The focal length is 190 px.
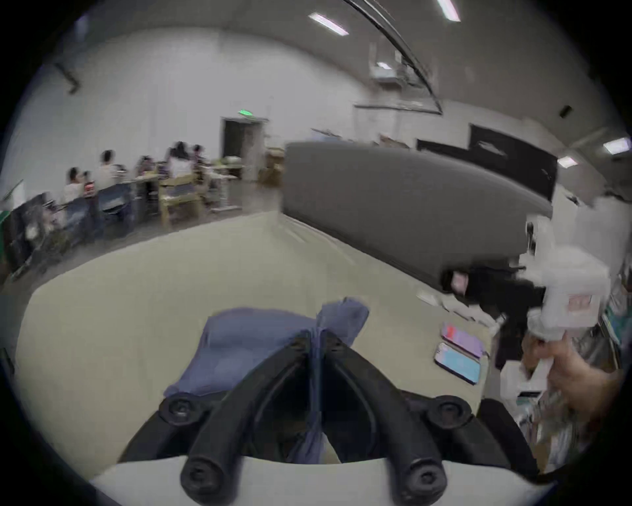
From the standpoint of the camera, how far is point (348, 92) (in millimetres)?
6577

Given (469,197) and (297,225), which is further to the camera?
(297,225)

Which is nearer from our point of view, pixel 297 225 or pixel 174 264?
pixel 174 264

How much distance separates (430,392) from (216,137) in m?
6.352

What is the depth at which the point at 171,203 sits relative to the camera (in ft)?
6.488

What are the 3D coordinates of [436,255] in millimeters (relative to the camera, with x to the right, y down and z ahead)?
(469, 4, 634)

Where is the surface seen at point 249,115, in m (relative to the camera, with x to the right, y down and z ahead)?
(-2.100, -4.379, 4.622)

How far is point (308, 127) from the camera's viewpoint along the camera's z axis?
6.331m

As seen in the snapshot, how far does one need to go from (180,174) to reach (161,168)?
2.524 feet

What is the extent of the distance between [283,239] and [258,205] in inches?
106.78

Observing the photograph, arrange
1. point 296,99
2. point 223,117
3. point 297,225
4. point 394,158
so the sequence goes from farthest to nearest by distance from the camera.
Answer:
point 296,99 > point 223,117 > point 297,225 > point 394,158

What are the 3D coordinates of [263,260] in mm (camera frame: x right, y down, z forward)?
(-216, 25, 745)

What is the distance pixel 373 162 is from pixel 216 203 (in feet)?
11.275

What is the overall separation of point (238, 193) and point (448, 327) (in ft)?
15.951

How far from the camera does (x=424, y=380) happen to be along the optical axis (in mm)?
337

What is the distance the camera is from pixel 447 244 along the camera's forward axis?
1.938 feet

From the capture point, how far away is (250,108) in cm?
450.0

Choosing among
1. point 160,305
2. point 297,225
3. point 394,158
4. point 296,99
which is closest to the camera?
point 160,305

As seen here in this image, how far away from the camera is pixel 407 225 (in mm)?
691

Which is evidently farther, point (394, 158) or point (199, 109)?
point (199, 109)

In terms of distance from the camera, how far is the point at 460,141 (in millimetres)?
5307

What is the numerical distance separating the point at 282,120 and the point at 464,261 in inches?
276.97

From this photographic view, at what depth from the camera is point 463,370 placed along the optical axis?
0.330 meters
